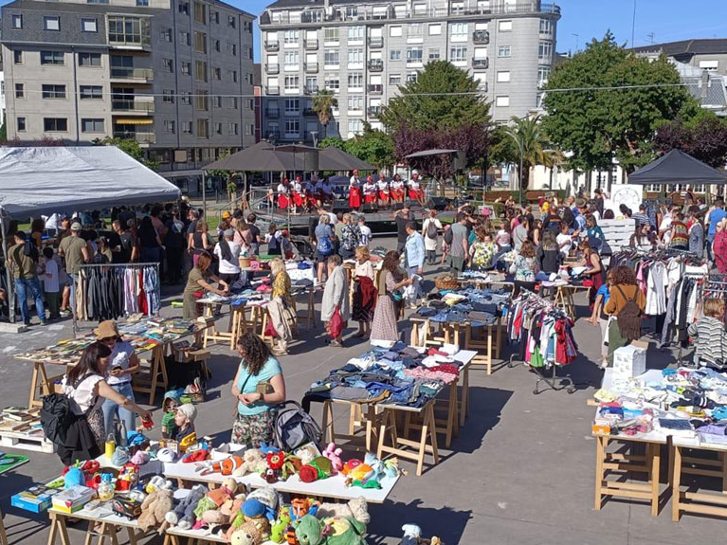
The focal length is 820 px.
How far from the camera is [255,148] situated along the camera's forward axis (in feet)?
74.2

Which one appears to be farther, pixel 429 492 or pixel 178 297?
pixel 178 297

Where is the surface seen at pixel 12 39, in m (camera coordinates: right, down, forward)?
(-22.56, -15.00, 53.15)

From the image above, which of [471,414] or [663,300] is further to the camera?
[663,300]

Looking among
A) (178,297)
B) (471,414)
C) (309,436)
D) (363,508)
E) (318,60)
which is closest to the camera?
(363,508)

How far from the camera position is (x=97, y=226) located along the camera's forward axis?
22217 mm

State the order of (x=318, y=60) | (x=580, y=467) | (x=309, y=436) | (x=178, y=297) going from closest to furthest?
1. (x=309, y=436)
2. (x=580, y=467)
3. (x=178, y=297)
4. (x=318, y=60)

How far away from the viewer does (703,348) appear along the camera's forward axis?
28.9ft

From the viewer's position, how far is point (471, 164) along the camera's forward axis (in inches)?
1800

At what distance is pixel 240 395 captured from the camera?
673cm

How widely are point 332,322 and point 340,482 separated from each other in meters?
6.57

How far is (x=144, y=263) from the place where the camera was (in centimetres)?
1283

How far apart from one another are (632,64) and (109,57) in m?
34.4

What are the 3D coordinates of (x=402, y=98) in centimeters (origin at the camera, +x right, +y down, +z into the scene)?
(254, -1140, 5390)

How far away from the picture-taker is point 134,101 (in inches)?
2234

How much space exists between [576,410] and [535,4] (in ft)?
209

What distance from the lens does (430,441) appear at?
8216 millimetres

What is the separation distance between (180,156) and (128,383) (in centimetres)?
5566

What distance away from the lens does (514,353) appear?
1214cm

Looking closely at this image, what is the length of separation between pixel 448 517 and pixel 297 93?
72362 mm

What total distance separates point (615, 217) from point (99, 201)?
13.3m

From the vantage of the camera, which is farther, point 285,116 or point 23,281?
point 285,116

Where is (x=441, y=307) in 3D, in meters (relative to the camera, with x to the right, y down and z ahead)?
(1.05, 0.47, 11.11)
